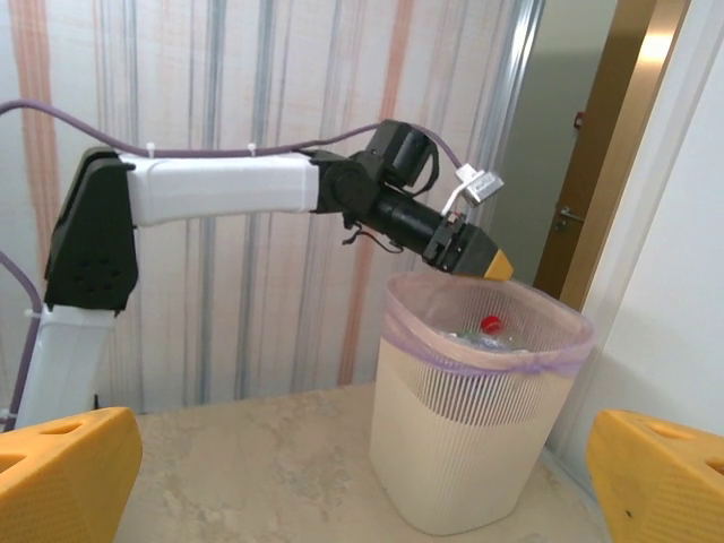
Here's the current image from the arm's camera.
Depth reading at the point at [140, 292]?
A: 0.738m
B: 1.193m
=> A
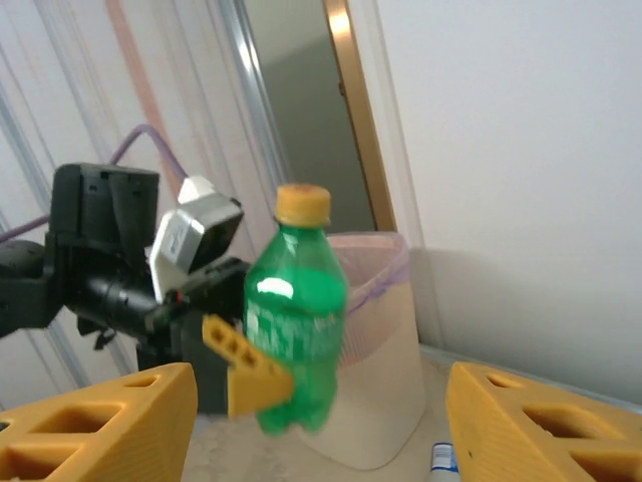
Depth reading at the point at [414, 49]?
A: 0.358m
B: 0.096m
C: 0.690m
D: 0.185m
=> C
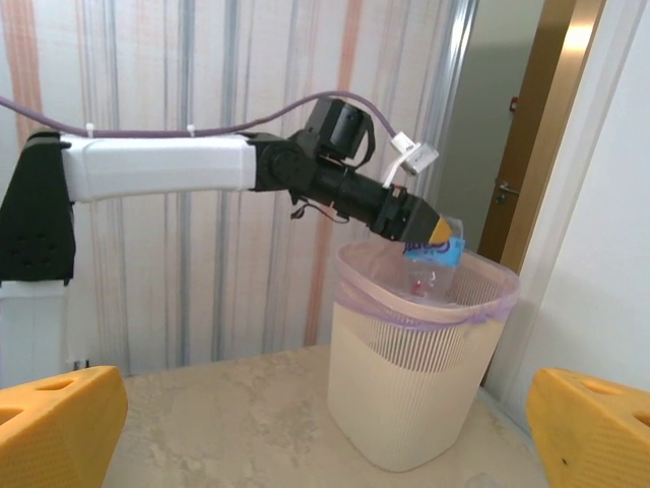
Depth reading at the point at [65, 359]?
A: 0.266m
B: 0.413m
=> B
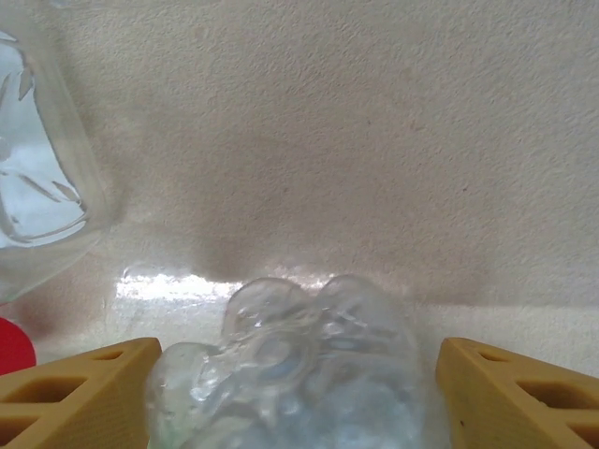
Depth reading at the point at [188, 210]?
A: 0.106m
B: 0.052m
C: 0.215m
D: 0.438m
=> A
